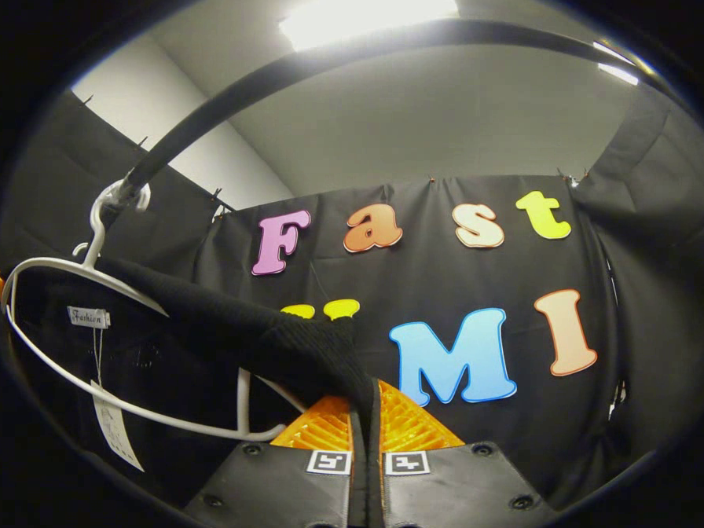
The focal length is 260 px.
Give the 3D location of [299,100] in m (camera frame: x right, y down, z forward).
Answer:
(-0.471, -1.579, 1.683)

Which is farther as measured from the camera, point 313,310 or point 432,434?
point 313,310

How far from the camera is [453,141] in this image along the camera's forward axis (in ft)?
6.24

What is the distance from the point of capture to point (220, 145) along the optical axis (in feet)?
6.07

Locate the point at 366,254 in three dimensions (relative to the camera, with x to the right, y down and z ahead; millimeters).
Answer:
(51, -39, 886)

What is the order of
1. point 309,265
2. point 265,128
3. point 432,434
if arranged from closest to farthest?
1. point 432,434
2. point 309,265
3. point 265,128

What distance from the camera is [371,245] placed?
35.51 inches

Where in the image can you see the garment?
(241, 330)

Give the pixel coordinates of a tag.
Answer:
(113, 429)

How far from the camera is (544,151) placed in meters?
1.68

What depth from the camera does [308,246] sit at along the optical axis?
99.3cm

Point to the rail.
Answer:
(304, 63)

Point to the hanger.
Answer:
(98, 276)

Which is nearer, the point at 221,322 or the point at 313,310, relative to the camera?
the point at 221,322

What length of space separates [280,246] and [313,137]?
1638 mm

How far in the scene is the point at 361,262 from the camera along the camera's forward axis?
0.87 metres

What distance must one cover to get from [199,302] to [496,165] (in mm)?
2687

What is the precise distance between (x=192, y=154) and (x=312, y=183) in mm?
1375

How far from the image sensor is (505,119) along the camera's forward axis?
152.6cm

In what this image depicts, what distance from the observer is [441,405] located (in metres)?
0.53
